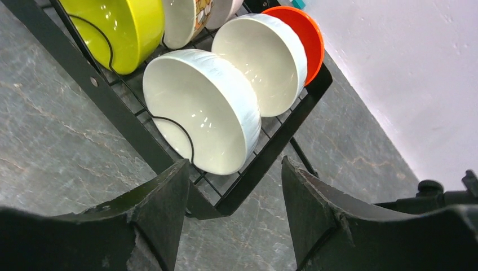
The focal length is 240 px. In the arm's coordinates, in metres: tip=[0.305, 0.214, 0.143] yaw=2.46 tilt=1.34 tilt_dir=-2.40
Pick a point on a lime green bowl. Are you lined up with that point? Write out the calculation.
Lime green bowl: at (128, 20)
Spot straight below the gripper: (167, 196)
Gap right in the picture: about -0.075 m
Gap up in the picture: about 0.109 m
Picture right, in the arm's axes = (cos(yaw), sin(yaw)) = (cos(2.46), sin(2.46)) = (-0.777, 0.630)
Picture up, in the arm's axes = (-sin(yaw), cos(yaw)) = (-0.630, -0.777)
Move = gap right * picture right + gap up * picture up = -0.075 * (-0.777, 0.630) + 0.109 * (-0.630, -0.777) = (-0.010, -0.132) m
New position = tip + move = (0.305, 0.214) + (-0.010, -0.132) = (0.295, 0.082) m
Length of the move = sqrt((-0.010)^2 + (-0.132)^2) = 0.132 m
Lined up (within 0.02 m)? 0.132 >= 0.02, so no
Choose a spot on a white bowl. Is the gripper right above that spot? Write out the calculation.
White bowl: at (198, 90)
Spot straight below the gripper: (167, 196)
Gap right in the picture: about -0.004 m
Gap up in the picture: about 0.087 m
Picture right, in the arm's axes = (cos(yaw), sin(yaw)) = (cos(2.46), sin(2.46)) = (-0.777, 0.630)
Picture up, in the arm's axes = (-sin(yaw), cos(yaw)) = (-0.630, -0.777)
Move = gap right * picture right + gap up * picture up = -0.004 * (-0.777, 0.630) + 0.087 * (-0.630, -0.777) = (-0.052, -0.070) m
New position = tip + move = (0.305, 0.214) + (-0.052, -0.070) = (0.253, 0.144) m
Length of the move = sqrt((-0.052)^2 + (-0.070)^2) = 0.087 m
Lined up (within 0.02 m)? 0.087 >= 0.02, so no
